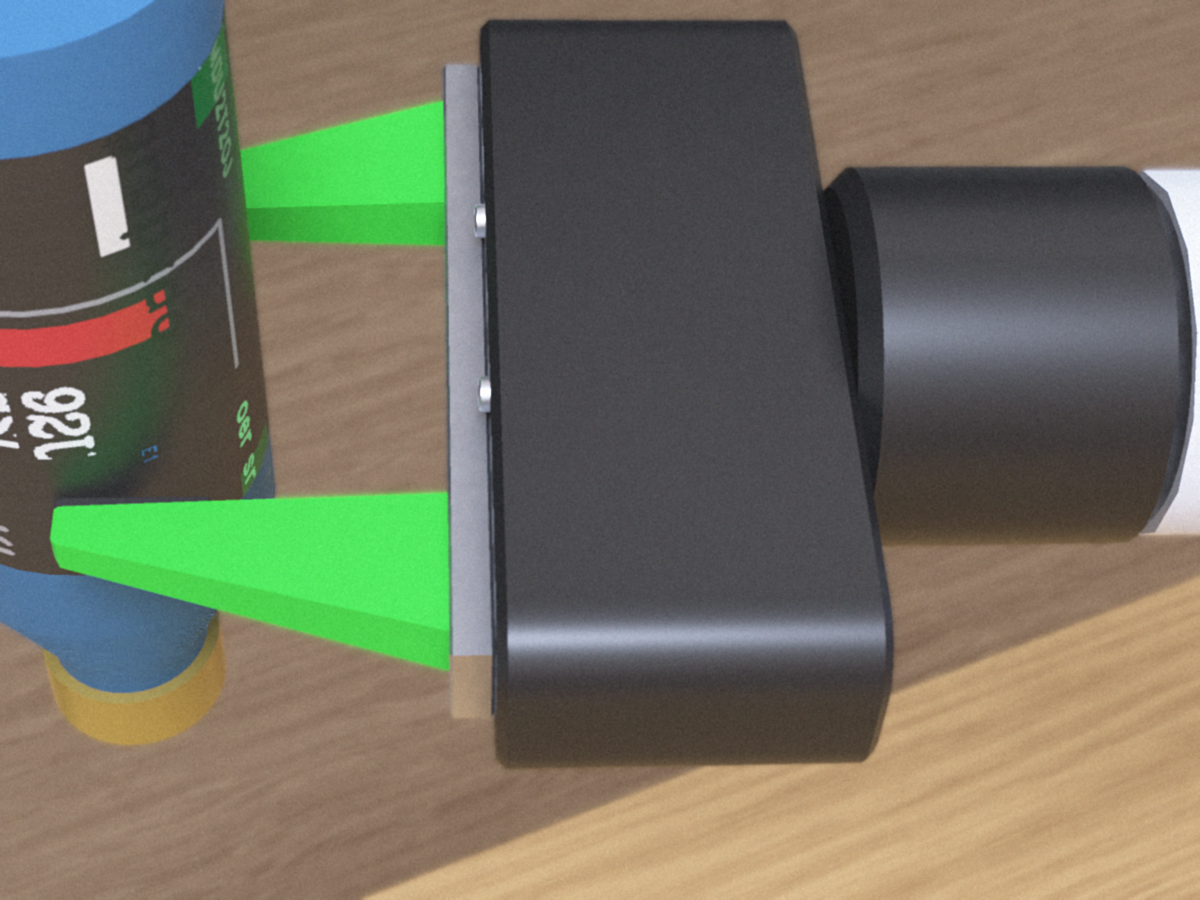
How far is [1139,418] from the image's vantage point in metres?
0.308

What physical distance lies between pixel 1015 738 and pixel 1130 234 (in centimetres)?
40.4

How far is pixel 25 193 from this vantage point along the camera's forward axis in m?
0.262

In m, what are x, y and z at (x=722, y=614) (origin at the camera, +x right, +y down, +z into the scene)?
(0.016, 0.021, 0.282)

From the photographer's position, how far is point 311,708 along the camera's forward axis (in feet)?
5.180

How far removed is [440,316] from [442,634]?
1.584 metres

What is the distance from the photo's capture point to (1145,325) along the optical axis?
307mm

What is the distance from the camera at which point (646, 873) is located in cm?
65.3

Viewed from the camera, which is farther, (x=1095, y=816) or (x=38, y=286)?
(x=1095, y=816)

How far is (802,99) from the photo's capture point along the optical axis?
34.5cm

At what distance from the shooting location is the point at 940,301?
0.305 m

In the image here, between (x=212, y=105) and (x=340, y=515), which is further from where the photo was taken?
(x=340, y=515)

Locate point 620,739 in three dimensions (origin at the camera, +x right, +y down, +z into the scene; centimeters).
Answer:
(0.3, 3.8, 28.9)

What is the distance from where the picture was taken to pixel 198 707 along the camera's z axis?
1.242 feet

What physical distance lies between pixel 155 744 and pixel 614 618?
52.01 inches

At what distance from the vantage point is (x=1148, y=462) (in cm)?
31.2

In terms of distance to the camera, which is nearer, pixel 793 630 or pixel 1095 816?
pixel 793 630

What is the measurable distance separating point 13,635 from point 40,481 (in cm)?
136.2

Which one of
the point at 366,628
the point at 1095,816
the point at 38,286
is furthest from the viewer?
the point at 1095,816

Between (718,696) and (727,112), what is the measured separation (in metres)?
0.102

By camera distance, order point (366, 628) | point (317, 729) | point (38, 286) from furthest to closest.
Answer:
point (317, 729), point (366, 628), point (38, 286)

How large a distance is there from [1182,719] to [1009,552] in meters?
1.018

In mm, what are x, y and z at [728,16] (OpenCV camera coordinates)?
(126, -426, 2183)
